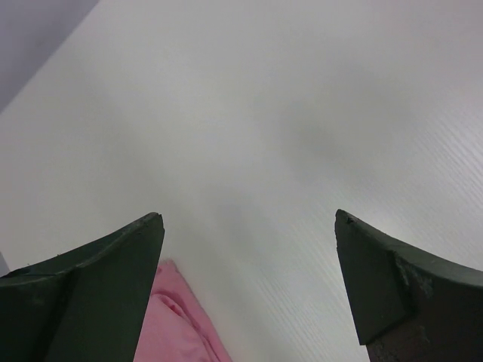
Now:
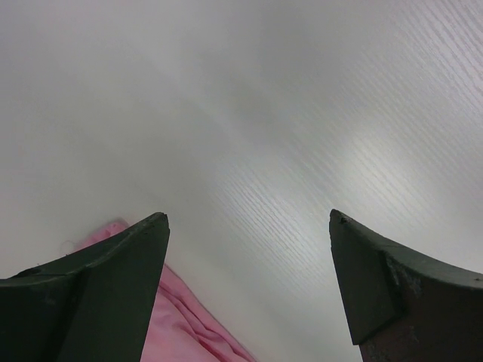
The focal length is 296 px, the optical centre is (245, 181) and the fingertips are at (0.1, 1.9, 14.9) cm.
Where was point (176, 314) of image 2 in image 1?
[202, 349]
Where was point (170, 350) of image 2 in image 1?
out of view
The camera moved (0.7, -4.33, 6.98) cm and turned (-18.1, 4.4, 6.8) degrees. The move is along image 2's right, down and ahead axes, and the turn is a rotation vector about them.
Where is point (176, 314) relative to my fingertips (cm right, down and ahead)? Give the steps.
Match in image 1: (202, 349)
Lens distortion: small
Without the rotation = (202, 349) rotated by (18.1, -4.4, -6.8) degrees = (198, 247)
Disparity in y = 247 − 314 = -67 px
Pixels from centre = 247 − 181 = 66 px
Depth = (focal length × move down − pixels from centre × move ahead) ÷ disparity = (296 × (-4.33) − 66 × 6.98) ÷ (-67) = (-1281.68 − 460.68) ÷ (-67) = -1742.36 ÷ (-67) = 26.0 cm
Right of the camera = (x − centre x) × depth ÷ focal length = (176 − 245) × 26.0 ÷ 296 = -6.1 cm
Down from the camera = (y − centre y) × depth ÷ focal length = (314 − 181) × 26.0 ÷ 296 = 11.7 cm
Offset = (right, down, depth) − fingertips = (-6.1, 11.7, 26.0) − (0.1, 1.9, 14.9) = (-6.2, 9.8, 11.1) cm
Between the fingers? no
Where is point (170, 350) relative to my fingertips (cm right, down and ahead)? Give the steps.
Match in image 1: out of view, so can't triangulate
Estimated depth ≈ 26.5 cm
Right of the camera ≈ -6.8 cm
Down from the camera ≈ 15.3 cm
Offset = (right, down, depth) − fingertips = (-6.8, 15.3, 26.5) − (0.1, 1.9, 14.9) = (-6.9, 13.4, 11.6) cm
Between the fingers? no
